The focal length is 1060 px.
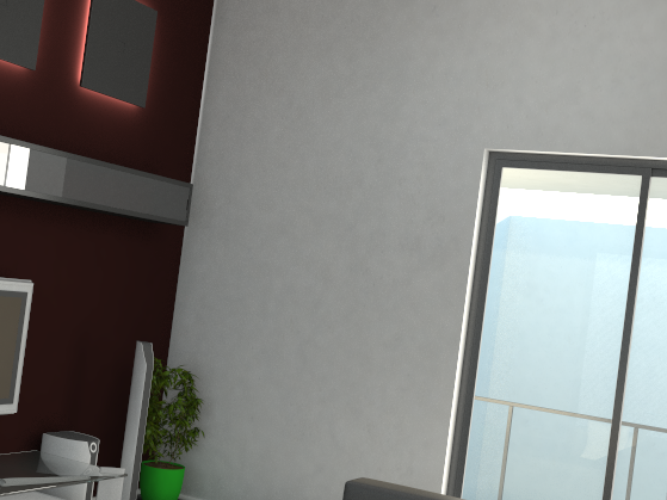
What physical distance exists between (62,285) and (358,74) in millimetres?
2488

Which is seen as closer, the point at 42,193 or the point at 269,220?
the point at 42,193

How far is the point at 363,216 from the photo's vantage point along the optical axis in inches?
286

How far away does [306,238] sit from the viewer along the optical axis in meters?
7.45

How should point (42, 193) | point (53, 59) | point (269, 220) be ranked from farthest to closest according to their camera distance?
point (269, 220)
point (53, 59)
point (42, 193)

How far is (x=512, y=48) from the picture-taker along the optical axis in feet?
22.7

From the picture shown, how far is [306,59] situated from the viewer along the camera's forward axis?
7.57 metres

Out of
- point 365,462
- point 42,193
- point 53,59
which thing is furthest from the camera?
point 365,462

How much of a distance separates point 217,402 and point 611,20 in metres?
3.72

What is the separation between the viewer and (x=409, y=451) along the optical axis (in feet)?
22.9

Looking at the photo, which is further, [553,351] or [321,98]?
[321,98]

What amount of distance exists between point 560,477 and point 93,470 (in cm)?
286

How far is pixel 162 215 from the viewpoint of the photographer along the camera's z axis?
713 cm

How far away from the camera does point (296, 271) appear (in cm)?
746

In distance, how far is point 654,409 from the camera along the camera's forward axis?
6.46 metres

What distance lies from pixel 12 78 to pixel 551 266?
138 inches

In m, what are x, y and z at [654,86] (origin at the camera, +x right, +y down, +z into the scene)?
(1.92, -0.98, 6.50)

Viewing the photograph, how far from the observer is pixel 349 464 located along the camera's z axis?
7.15 metres

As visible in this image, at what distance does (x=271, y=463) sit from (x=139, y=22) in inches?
125

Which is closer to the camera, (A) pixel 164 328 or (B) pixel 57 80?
(B) pixel 57 80

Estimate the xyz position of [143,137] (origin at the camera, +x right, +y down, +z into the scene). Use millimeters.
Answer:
(-1330, -786, 7356)

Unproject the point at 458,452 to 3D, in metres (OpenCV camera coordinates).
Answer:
(0.81, 1.32, 6.93)

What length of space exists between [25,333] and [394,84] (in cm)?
296
